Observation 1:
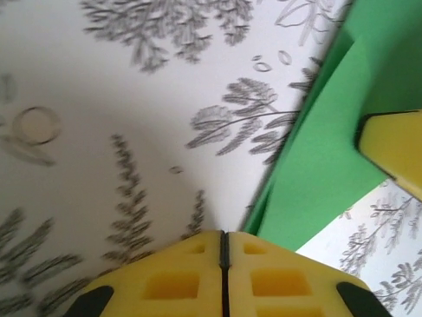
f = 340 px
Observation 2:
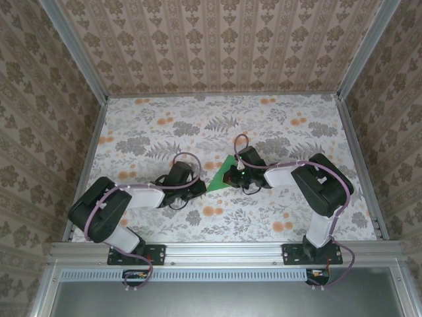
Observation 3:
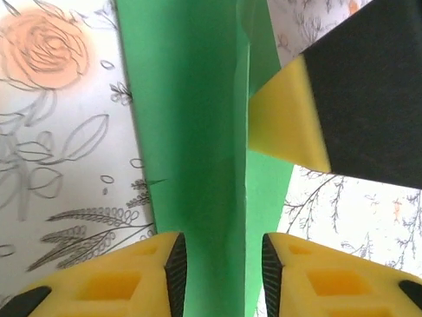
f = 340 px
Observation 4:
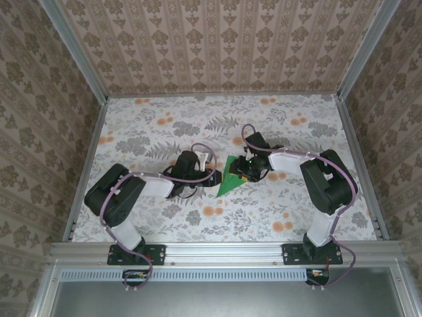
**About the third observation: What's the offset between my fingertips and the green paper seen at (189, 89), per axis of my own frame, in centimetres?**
1.4 cm left, 2.3 cm up and 6.6 cm forward

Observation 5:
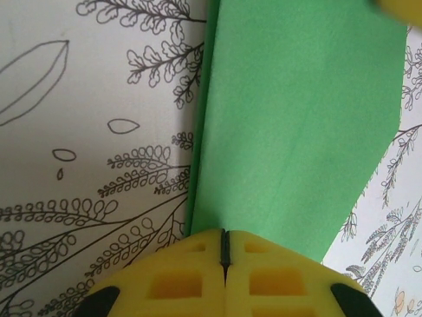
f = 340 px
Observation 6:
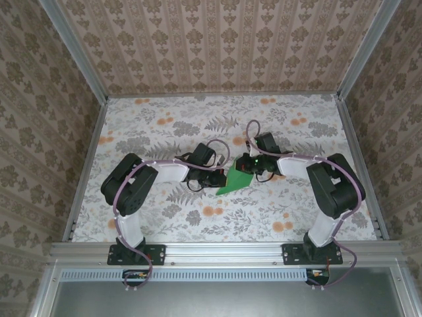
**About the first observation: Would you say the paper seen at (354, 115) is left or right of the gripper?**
right

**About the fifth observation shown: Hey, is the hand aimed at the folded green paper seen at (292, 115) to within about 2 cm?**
nope

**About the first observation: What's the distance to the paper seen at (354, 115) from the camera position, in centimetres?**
around 12.9 cm

